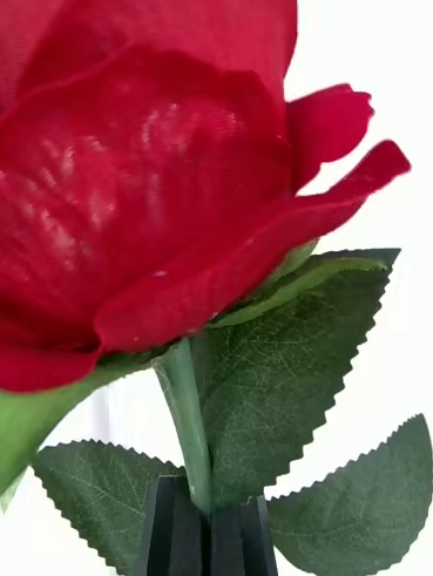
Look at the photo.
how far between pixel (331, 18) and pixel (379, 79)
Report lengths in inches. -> 2.0
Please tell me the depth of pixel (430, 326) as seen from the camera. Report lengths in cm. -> 32.7
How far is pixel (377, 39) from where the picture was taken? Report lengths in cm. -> 30.6
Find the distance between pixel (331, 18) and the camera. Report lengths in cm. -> 29.8
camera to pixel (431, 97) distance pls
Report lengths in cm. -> 31.7
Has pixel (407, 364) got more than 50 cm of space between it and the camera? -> no
